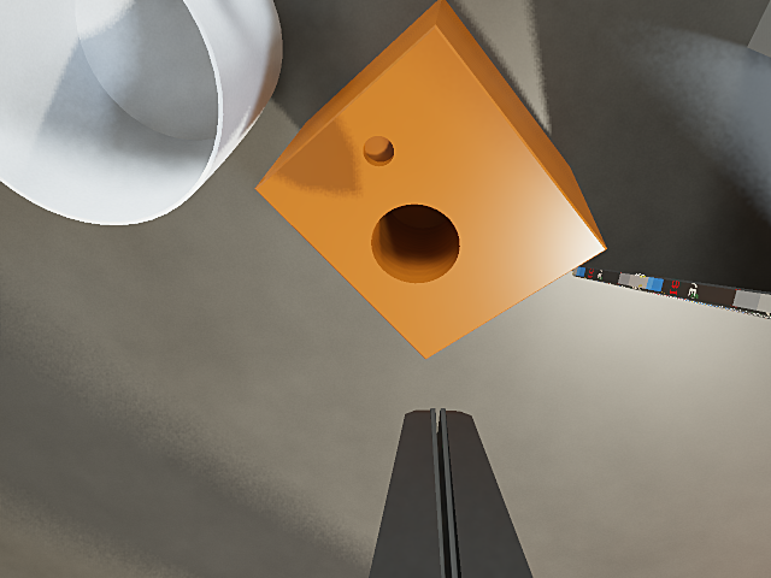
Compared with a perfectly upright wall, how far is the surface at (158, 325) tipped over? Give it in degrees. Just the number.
90
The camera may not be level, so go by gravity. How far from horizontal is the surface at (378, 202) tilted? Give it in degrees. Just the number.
0
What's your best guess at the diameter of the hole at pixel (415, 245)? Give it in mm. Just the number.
23
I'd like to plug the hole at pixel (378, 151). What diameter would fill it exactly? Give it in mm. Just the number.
8
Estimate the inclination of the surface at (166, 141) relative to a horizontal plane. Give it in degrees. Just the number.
83
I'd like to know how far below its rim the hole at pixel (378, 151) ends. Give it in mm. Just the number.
3
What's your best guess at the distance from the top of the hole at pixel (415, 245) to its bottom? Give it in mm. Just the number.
34
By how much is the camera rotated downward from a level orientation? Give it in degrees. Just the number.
58
